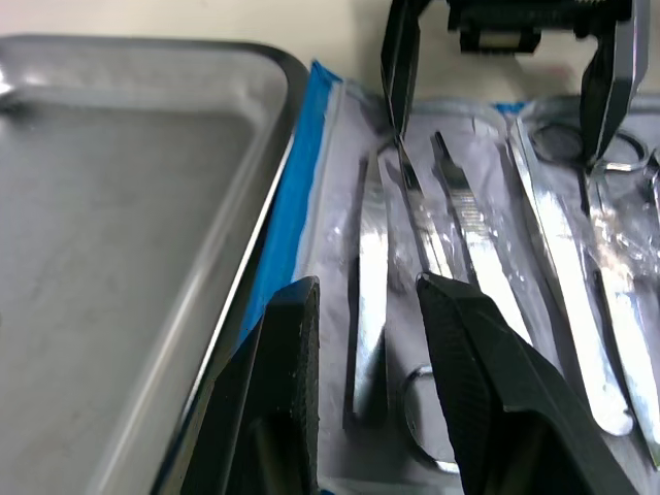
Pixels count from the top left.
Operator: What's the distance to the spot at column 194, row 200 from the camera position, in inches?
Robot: approximately 6.9 in
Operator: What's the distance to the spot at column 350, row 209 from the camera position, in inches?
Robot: approximately 5.8 in
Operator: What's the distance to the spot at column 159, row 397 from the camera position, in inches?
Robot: approximately 5.0 in
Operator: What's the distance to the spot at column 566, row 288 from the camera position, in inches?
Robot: approximately 4.8 in
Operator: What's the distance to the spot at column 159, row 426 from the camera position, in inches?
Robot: approximately 4.7 in
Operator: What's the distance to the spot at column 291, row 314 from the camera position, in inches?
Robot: approximately 3.0 in
